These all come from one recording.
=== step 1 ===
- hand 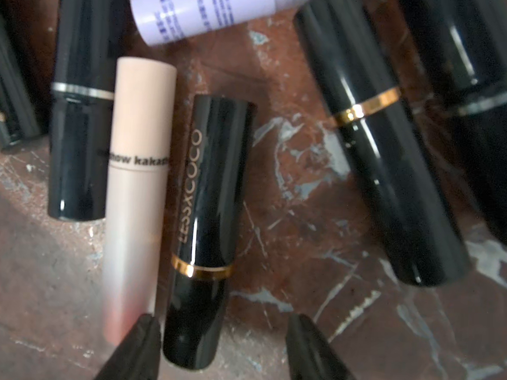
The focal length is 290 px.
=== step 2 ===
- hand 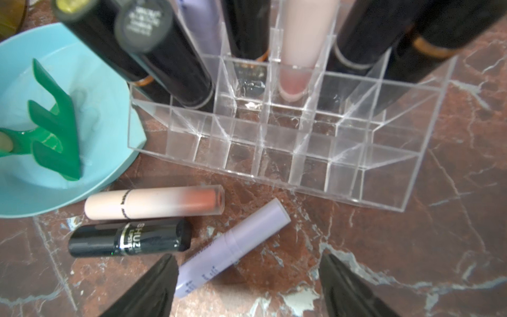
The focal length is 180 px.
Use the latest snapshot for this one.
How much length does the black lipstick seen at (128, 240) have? About 0.078m, I think.
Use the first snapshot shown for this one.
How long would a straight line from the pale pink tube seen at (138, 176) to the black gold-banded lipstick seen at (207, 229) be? My estimate is 0.026m.
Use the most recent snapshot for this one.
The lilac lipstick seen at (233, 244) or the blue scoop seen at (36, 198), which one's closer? Looks like the lilac lipstick.
